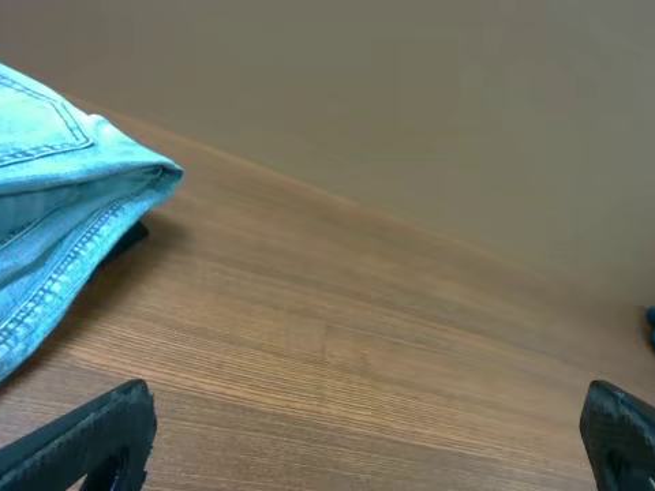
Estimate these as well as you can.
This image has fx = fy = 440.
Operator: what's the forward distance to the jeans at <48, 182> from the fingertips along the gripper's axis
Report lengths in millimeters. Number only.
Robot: 182
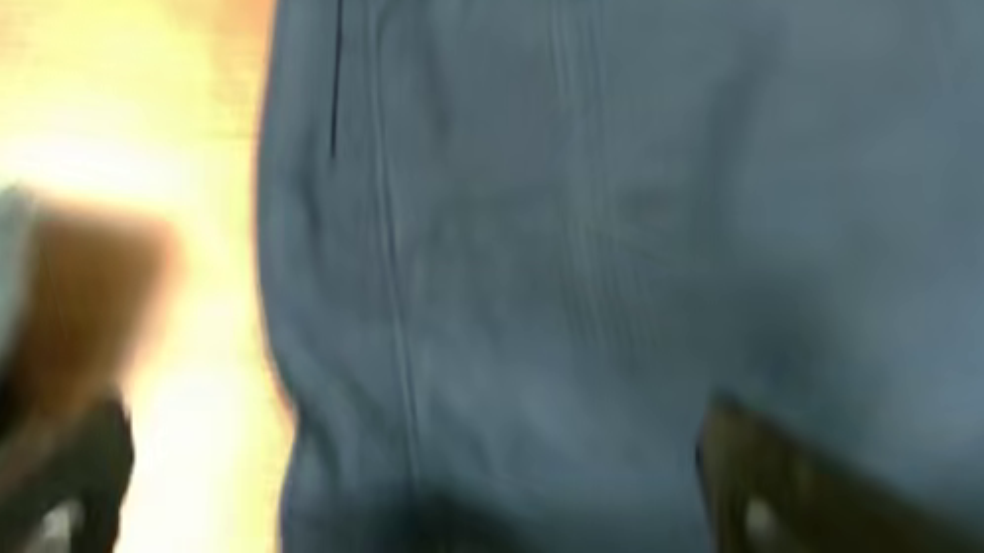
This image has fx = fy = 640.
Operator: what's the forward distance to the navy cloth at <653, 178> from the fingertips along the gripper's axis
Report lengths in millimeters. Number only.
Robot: 109
